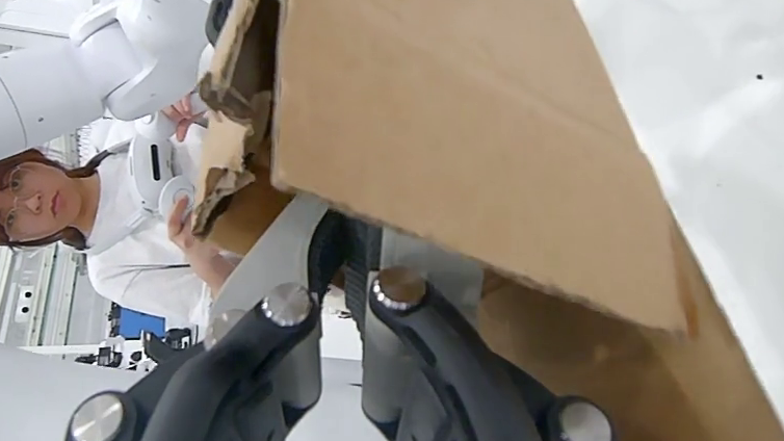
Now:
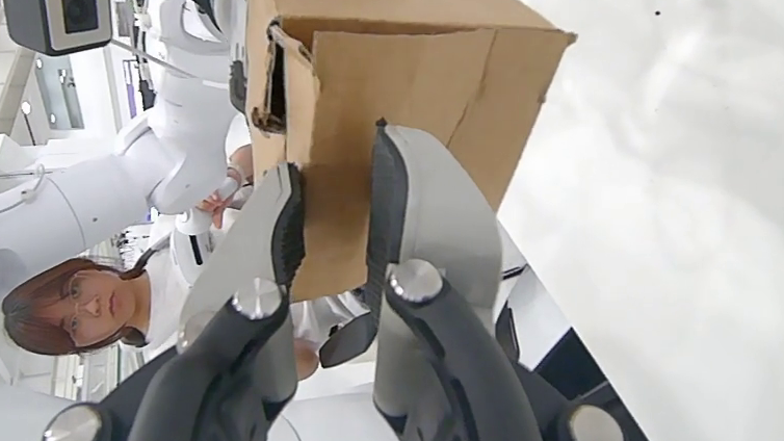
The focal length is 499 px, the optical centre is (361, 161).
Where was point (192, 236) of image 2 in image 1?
[153, 145]
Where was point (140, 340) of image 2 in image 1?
[81, 243]
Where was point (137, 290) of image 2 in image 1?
[85, 191]
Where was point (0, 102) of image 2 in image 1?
out of view
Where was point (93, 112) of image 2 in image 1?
out of view
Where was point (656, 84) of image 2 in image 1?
[727, 158]
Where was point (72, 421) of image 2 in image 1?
on the gripper
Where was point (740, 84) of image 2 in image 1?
out of view
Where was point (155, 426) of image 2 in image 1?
on the gripper
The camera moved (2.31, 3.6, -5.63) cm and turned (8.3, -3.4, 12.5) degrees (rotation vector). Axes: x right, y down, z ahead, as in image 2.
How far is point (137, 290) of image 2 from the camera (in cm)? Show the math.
In image 1: (85, 191)
Lens distortion: small
With the camera's turn undone = (85, 191) rotated by (-8.3, 3.4, -12.5) degrees = (136, 318)
Parallax in y = 318 - 290 = 28 px
Pixels from centre = 318 - 161 = 157 px
Depth = (focal length * move down - pixels from centre * move ahead) / parallax = (499 * 3.6 - 157 * (-5.63)) / 28 = (1796.4 - (-883.91)) / 28 = 2680.31 / 28 = 95.7 cm
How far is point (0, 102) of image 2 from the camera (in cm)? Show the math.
In image 1: out of view, so can't triangulate
Estimated depth ~ 516.0 cm
